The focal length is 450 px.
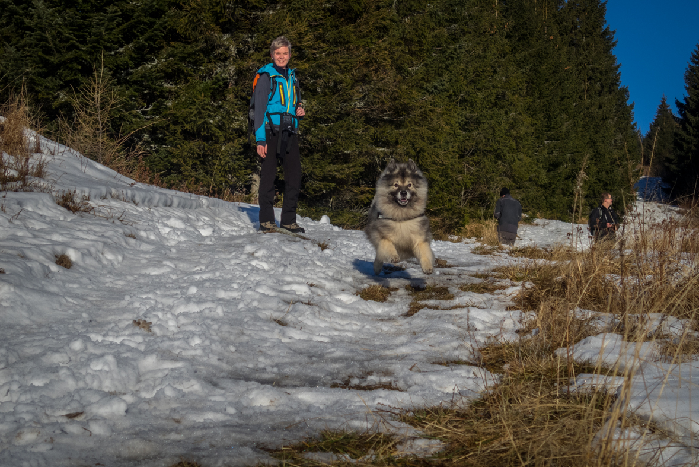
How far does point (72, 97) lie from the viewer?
10.5 meters

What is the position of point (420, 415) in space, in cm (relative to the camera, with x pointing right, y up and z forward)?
(34, -86, 212)

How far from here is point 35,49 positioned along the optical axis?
33.1ft

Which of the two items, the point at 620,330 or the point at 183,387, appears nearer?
the point at 183,387

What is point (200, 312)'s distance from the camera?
3.40 meters

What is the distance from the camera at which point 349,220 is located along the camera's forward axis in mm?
13672

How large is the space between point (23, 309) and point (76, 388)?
1017 millimetres

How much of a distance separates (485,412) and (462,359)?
0.88 meters

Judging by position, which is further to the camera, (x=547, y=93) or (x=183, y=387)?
(x=547, y=93)

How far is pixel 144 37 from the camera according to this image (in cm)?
1151

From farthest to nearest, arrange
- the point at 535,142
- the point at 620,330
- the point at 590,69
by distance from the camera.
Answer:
the point at 590,69
the point at 535,142
the point at 620,330

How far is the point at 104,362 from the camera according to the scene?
2.41m

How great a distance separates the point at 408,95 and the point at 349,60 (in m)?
2.73

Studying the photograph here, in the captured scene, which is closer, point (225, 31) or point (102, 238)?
point (102, 238)

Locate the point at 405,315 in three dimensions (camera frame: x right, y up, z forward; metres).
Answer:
(0.53, -0.79, 4.26)

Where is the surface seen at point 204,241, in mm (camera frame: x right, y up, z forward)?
(-2017, -107, 6184)

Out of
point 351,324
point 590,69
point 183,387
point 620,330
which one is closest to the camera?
point 183,387

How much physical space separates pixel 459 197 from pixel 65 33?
13456 millimetres

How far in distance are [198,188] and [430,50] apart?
11.0 metres

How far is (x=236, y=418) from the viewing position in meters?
2.15

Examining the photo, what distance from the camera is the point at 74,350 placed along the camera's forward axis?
2.50 metres

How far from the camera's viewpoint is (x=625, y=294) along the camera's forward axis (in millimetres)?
3479

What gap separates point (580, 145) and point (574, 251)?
95.6 ft
